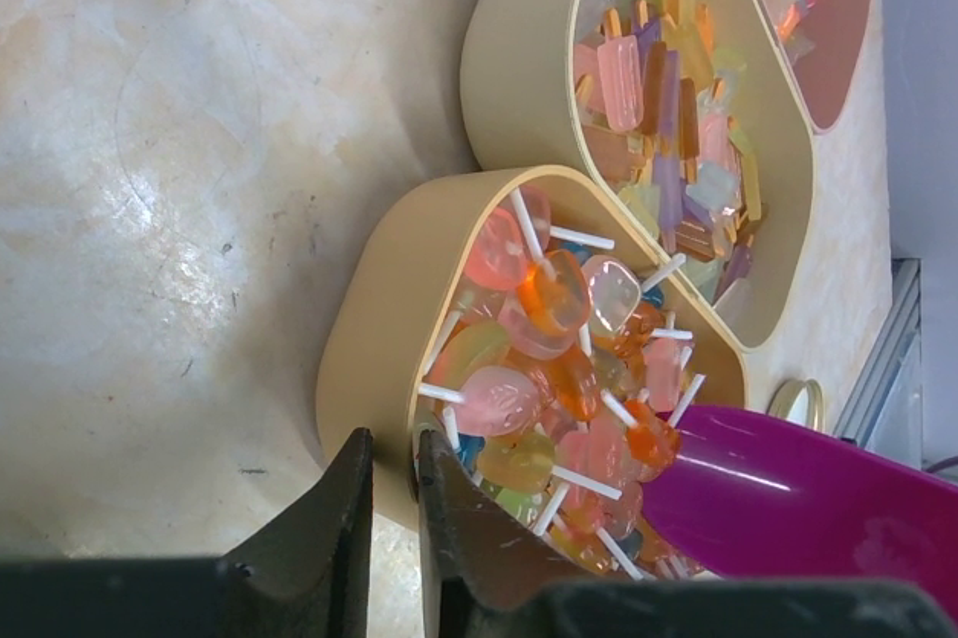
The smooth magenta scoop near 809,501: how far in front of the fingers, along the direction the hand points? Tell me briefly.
0.022 metres in the pointing direction.
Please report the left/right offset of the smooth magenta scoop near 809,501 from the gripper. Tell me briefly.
0.134 metres right, more or less.
